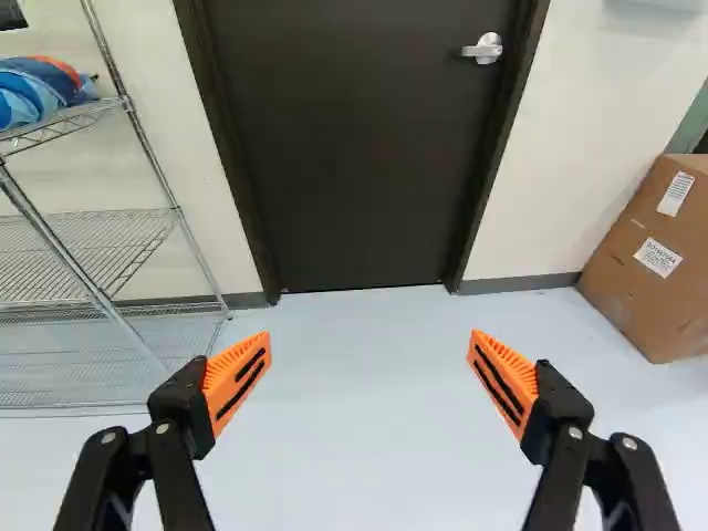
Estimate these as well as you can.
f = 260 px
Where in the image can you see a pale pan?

Not in this picture.

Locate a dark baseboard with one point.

column 519, row 284

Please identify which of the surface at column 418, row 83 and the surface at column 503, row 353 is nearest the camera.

The surface at column 503, row 353.

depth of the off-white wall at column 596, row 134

93.4 cm.

